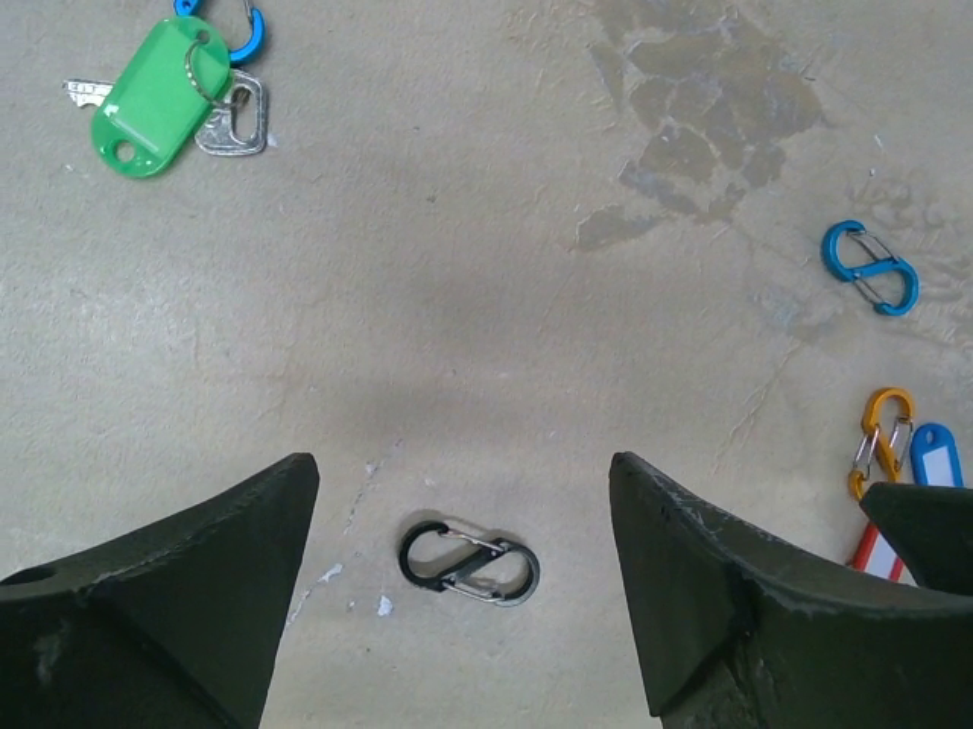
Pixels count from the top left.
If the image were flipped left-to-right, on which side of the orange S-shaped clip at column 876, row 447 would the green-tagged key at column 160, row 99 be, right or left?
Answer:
Right.
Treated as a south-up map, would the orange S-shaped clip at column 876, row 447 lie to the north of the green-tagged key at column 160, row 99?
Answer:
Yes.
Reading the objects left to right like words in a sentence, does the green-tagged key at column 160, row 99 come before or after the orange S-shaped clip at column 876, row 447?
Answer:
Before.
